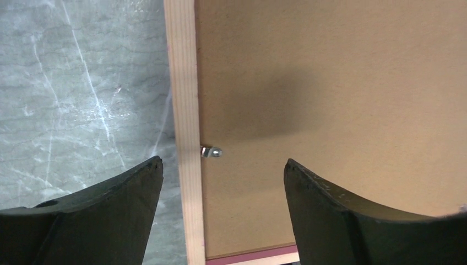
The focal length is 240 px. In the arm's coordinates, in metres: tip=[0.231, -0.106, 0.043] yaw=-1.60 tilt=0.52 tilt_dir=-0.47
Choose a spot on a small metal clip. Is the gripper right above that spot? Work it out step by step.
Small metal clip: pixel (210, 152)
Where the gripper would land: (215, 141)
Gap right in the picture: about -0.004 m
Gap up in the picture: about -0.007 m
Picture right, in the arm's axes = (cos(yaw), sin(yaw)) = (cos(-1.60), sin(-1.60)) = (-0.029, -1.000)
Picture up, in the arm's axes = (-sin(yaw), cos(yaw)) = (1.000, -0.029)
Move = gap right * picture right + gap up * picture up = -0.004 * (-0.029, -1.000) + (-0.007) * (1.000, -0.029) = (-0.007, 0.004) m
New position = tip + move = (0.231, -0.106) + (-0.007, 0.004) = (0.224, -0.102) m
Length of the move = sqrt((-0.007)^2 + 0.004^2) = 0.008 m
Lined up (within 0.02 m)? 0.008 < 0.02, so yes
